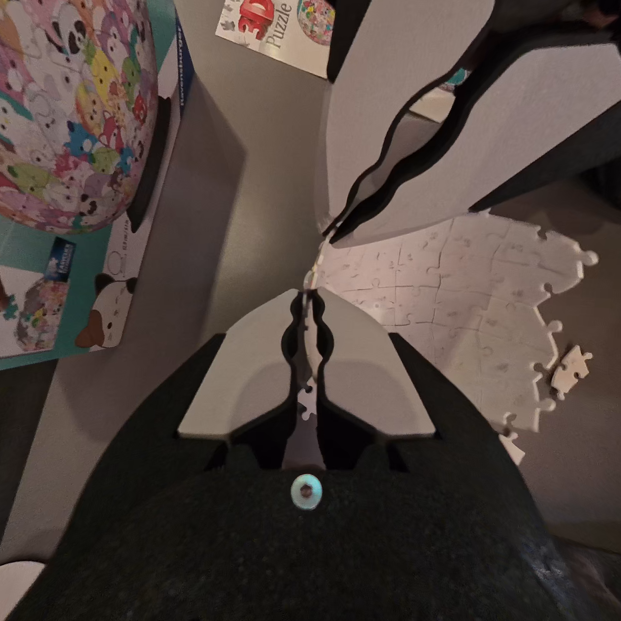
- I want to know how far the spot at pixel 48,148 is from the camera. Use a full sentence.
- Along the camera's viewing axis, the spot at pixel 48,148 is 90 mm out.
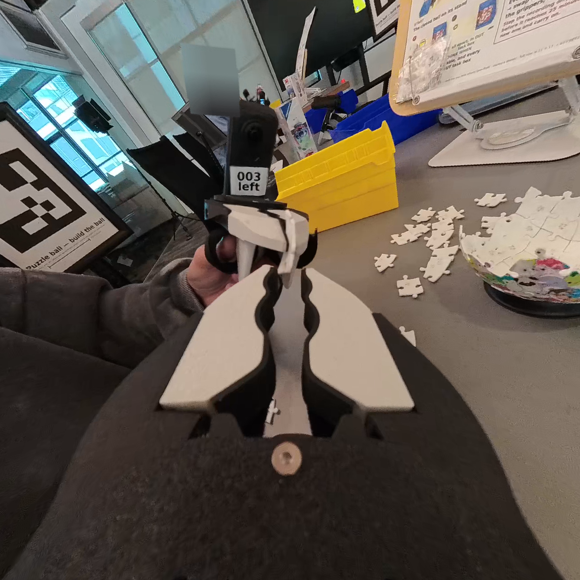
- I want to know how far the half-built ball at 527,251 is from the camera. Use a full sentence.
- Along the camera's viewing axis, the half-built ball at 527,251 is 257 mm out.
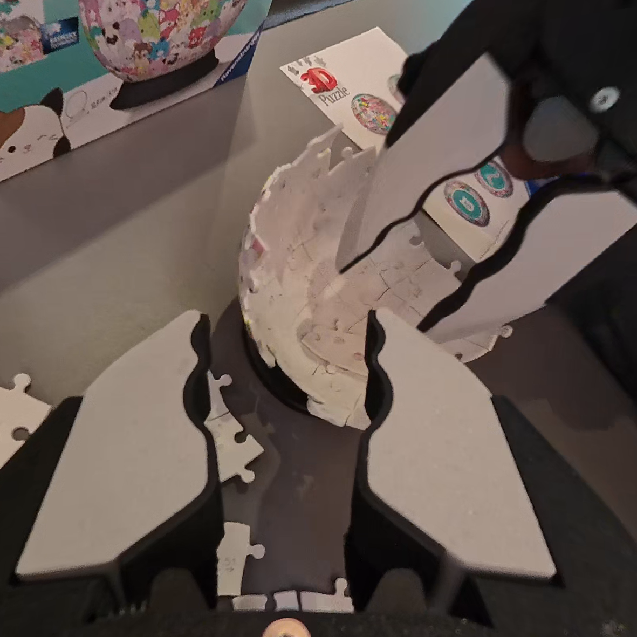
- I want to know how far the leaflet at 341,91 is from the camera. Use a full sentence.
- Along the camera's viewing axis, the leaflet at 341,91 is 353 mm out.
